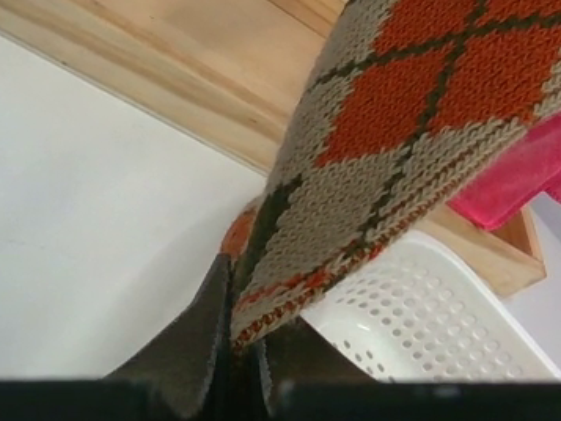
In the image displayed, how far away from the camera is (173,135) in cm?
43.3

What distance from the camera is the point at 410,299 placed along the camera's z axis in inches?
17.02

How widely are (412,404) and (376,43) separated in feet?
0.267

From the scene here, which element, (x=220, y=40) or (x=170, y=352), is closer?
(x=170, y=352)

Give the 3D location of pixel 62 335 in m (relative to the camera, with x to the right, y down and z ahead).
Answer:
(-0.112, 0.064, 0.311)

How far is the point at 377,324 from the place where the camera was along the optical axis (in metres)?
0.446

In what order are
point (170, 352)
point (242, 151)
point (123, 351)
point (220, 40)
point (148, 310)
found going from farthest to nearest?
point (220, 40), point (242, 151), point (148, 310), point (123, 351), point (170, 352)

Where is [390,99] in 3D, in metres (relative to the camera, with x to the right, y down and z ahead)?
(0.018, -0.018, 0.099)

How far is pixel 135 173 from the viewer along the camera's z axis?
15.53 inches

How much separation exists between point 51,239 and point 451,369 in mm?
286

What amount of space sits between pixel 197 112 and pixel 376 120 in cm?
33.9

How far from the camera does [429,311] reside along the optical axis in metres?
0.431

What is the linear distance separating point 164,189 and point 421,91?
0.322 meters

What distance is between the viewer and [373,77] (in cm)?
10.3

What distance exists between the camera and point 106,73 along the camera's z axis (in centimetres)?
40.1

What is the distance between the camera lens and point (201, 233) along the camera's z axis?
1.330ft

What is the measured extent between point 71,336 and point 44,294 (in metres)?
0.026

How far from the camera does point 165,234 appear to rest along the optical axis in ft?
1.263

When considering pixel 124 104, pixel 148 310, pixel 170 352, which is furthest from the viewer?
pixel 124 104

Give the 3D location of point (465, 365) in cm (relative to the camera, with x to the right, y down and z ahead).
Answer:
(12.8, 10.7, 43.8)

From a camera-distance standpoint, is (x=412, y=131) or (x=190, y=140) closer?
(x=412, y=131)

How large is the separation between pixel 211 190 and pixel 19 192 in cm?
13.5

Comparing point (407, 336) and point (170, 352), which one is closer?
point (170, 352)
